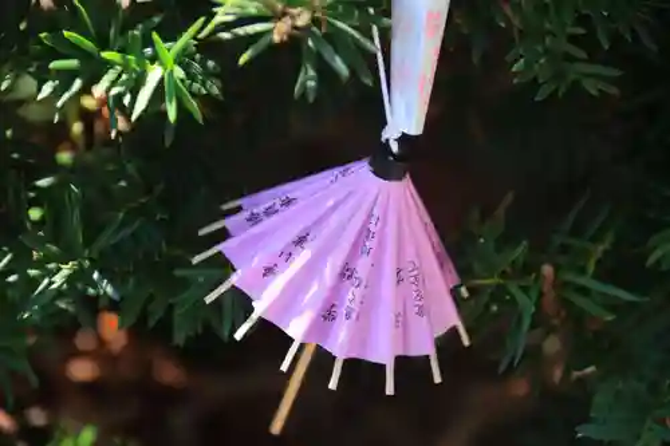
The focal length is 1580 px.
width (the purple paper umbrella canopy near column 345, row 267) (meters): 0.07
depth to the purple paper umbrella canopy near column 345, row 267 (meters): 0.40
camera depth of the wooden umbrella handle near column 292, row 390 (meters): 0.43
